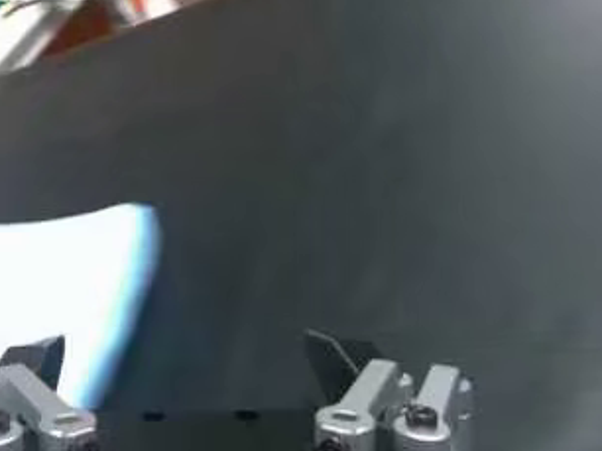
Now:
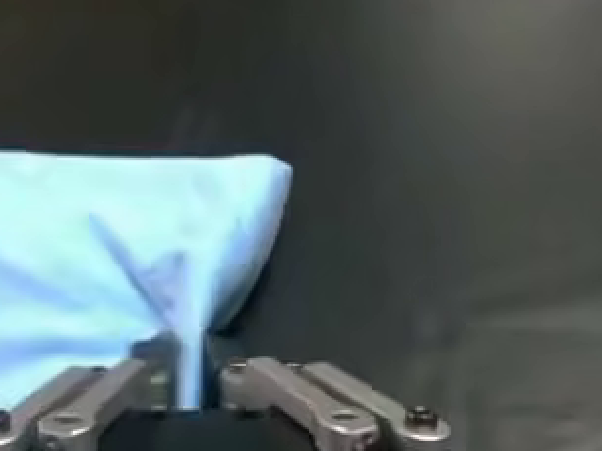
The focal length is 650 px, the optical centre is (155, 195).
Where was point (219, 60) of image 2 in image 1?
[402, 41]
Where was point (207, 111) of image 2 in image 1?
[404, 86]
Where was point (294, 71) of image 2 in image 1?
[490, 36]
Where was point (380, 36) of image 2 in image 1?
out of view
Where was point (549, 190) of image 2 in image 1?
out of view
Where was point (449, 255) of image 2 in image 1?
out of view
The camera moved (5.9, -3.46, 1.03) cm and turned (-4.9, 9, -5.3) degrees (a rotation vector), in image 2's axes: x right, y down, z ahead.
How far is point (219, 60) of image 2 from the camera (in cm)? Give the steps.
Same point in image 1: (402, 41)
Lens distortion: small
With the camera's turn undone = (402, 41) rotated by (4.9, -9, 5.3) degrees = (310, 8)
Disparity in x = 310 − 219 = 91 px
Pixels from centre = 310 − 155 = 155 px
Depth = (focal length × move right − pixels from centre × move ahead) ÷ disparity = (650 × 5.9 − 155 × 1.03) ÷ 91 = (3835 − 159.65) ÷ 91 = 3675.35 ÷ 91 = 40.4 cm
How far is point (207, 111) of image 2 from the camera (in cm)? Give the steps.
Same point in image 1: (404, 86)
Lens distortion: small
With the camera's turn undone = (404, 86) rotated by (4.9, -9, 5.3) degrees = (307, 53)
Disparity in x = 307 − 207 = 100 px
Pixels from centre = 307 − 155 = 152 px
Depth = (focal length × move right − pixels from centre × move ahead) ÷ disparity = (650 × 5.9 − 152 × 1.03) ÷ 100 = (3835 − 156.56) ÷ 100 = 3678.44 ÷ 100 = 36.8 cm
